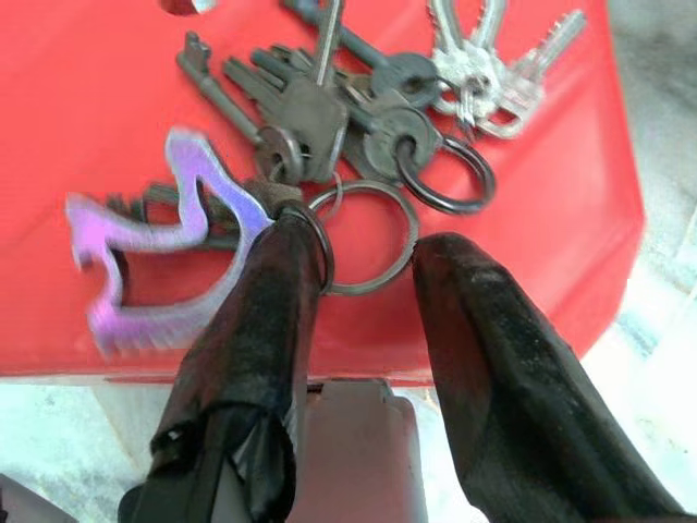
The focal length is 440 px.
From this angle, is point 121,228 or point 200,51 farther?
point 200,51

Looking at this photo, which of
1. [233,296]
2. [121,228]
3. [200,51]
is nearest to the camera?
[233,296]

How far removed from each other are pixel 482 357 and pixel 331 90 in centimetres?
8.0

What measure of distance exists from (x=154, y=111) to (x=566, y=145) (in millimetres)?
119

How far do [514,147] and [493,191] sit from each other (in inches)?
0.66

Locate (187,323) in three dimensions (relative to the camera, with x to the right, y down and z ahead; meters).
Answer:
(-0.038, 0.015, 0.103)

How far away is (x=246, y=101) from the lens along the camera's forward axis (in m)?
0.127

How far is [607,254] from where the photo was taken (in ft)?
0.375

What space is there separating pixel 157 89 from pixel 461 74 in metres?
0.090

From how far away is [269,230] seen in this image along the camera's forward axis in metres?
0.091

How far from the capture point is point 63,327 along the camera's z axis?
0.121 meters

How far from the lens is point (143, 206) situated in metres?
0.112

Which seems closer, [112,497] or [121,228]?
[121,228]

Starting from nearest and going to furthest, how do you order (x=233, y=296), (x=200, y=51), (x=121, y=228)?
(x=233, y=296)
(x=121, y=228)
(x=200, y=51)

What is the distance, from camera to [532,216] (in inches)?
4.58

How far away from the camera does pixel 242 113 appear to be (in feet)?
0.399

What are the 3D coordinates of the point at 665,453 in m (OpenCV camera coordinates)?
(0.356, 0.220, 0.495)

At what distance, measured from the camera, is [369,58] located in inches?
4.64

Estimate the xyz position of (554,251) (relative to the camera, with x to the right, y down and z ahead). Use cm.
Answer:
(5.3, -0.2, 11.4)

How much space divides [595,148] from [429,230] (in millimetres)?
51

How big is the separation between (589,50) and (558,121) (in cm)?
2.4

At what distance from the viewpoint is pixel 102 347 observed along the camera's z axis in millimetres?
109
